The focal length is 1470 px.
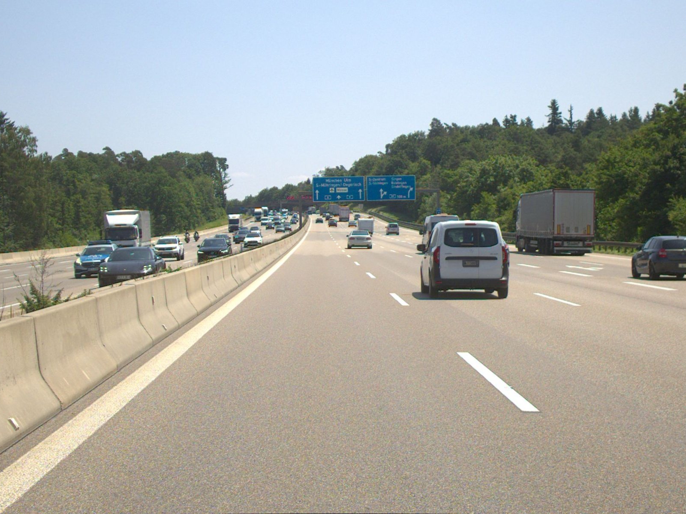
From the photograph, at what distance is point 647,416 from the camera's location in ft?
40.5

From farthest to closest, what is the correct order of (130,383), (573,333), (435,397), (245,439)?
(573,333)
(130,383)
(435,397)
(245,439)

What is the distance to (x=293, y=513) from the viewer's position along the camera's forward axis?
8047 millimetres

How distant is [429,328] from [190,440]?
1250 cm

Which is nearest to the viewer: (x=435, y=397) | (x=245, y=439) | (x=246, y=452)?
(x=246, y=452)

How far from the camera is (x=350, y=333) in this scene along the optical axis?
21.8 meters

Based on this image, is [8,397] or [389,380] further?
[389,380]

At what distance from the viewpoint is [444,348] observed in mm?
19136

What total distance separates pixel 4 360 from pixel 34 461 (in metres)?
1.17

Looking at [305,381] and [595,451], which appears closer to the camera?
[595,451]

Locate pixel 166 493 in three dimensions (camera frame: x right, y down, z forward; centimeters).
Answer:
(-102, 136, 849)

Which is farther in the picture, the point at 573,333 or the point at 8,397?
the point at 573,333

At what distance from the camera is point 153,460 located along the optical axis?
382 inches

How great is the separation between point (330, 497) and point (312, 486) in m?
0.28

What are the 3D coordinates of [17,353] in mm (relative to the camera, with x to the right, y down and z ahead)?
(-2468, 724, 11111)

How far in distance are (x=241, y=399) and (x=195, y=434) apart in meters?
2.44

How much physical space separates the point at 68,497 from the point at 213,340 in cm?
1197

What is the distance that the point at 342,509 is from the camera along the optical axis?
8119mm

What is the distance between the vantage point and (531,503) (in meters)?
8.48

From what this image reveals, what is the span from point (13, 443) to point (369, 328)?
43.3 ft

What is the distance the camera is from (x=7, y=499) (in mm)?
8379

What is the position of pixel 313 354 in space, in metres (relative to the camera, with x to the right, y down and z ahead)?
(-0.36, 1.20, 18.18)

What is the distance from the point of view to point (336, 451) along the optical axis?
33.7 feet
